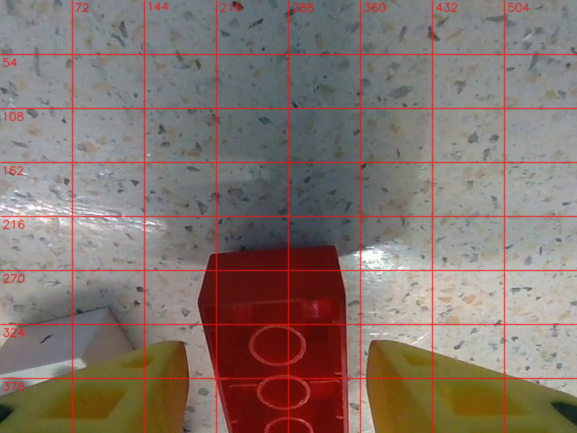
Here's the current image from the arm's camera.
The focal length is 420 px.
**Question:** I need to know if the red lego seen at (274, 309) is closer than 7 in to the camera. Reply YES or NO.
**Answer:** YES

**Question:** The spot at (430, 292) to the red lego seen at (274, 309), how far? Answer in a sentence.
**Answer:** It comes to 2.0 in.

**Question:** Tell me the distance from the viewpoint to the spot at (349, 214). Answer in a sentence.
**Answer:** Its depth is about 4.1 in.

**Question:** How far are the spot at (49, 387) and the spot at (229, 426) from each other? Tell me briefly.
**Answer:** Straight line: 2.1 in.

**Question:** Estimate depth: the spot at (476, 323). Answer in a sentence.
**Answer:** I'd say 4.8 in.

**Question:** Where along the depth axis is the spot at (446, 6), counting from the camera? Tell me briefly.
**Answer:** Maybe 3.3 in.

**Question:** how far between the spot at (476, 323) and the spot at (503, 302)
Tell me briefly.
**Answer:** Approximately 0.4 in.

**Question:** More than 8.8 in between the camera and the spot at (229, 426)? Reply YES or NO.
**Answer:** NO

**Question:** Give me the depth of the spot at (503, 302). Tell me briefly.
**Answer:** 4.7 in.

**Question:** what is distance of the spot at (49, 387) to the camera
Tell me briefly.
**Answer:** Estimated at 2.7 in.

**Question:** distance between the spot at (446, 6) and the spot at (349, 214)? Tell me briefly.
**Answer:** About 2.0 in, straight-line.

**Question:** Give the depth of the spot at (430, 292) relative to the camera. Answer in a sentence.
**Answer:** It's roughly 4.6 in from the lens.

